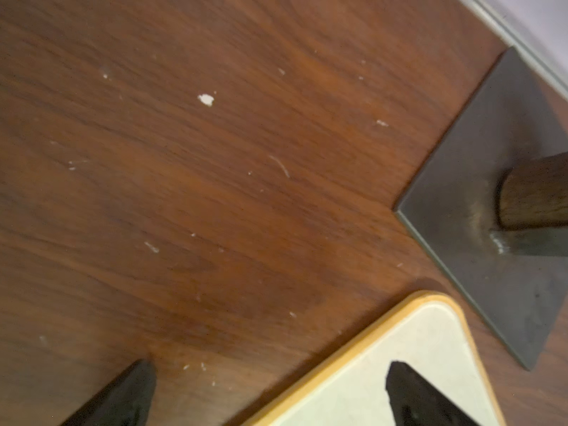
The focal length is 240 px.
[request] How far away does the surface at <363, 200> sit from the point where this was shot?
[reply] about 13.0 centimetres
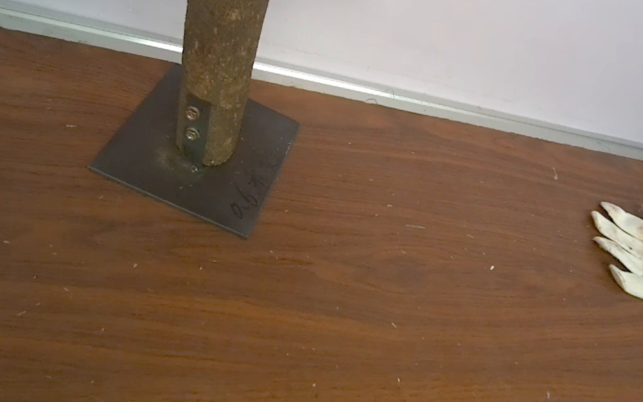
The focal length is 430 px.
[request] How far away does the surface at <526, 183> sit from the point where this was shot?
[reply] about 51.2 centimetres
